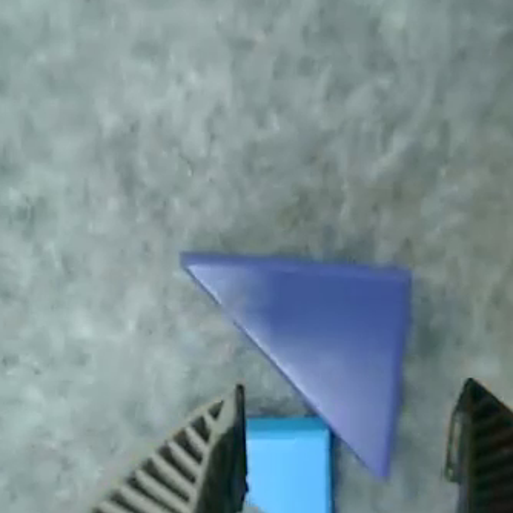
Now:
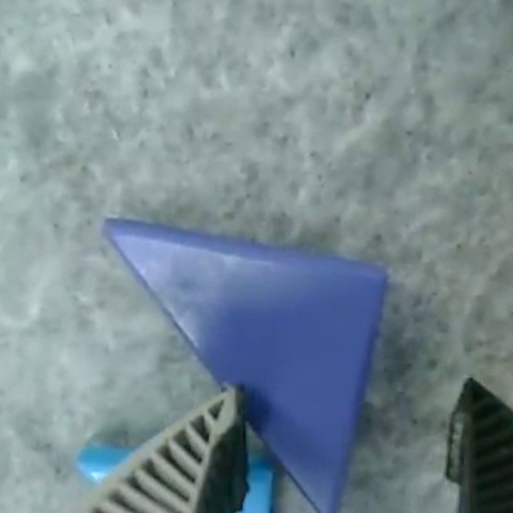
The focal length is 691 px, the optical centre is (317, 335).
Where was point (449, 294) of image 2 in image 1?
[470, 283]
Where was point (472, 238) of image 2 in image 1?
[487, 237]
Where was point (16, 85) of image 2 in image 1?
[107, 138]
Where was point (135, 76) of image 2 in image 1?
[203, 123]
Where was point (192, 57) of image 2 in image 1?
[248, 106]
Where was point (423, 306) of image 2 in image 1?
[448, 295]
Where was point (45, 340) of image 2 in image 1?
[142, 341]
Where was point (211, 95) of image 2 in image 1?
[265, 136]
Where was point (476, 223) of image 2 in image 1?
[490, 224]
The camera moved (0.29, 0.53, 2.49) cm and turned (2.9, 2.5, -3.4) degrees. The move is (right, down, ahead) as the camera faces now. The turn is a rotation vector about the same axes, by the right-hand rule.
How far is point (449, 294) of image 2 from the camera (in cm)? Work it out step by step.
Same point in image 1: (470, 283)
Lens distortion: small
Corrected for the turn = (470, 283) rotated by (-2.9, -2.5, 3.4) degrees = (440, 327)
Disparity in y = 327 - 294 = 33 px
Pixels from centre = 327 - 335 = -8 px
Depth = (focal length * move down - pixels from centre * move ahead) / disparity = (691 * 0.53 - (-8) * 2.49) / 33 = (366.23 - (-19.92)) / 33 = 386.15 / 33 = 11.7 cm
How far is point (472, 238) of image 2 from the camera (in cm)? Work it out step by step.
Same point in image 1: (487, 237)
Lens distortion: small
Corrected for the turn = (487, 237) rotated by (-2.9, -2.5, 3.4) degrees = (459, 282)
Disparity in y = 282 - 238 = 44 px
Pixels from centre = 282 - 335 = -53 px
Depth = (focal length * move down - pixels from centre * move ahead) / disparity = (691 * 0.53 - (-53) * 2.49) / 44 = (366.23 - (-131.97)) / 44 = 498.2 / 44 = 11.3 cm
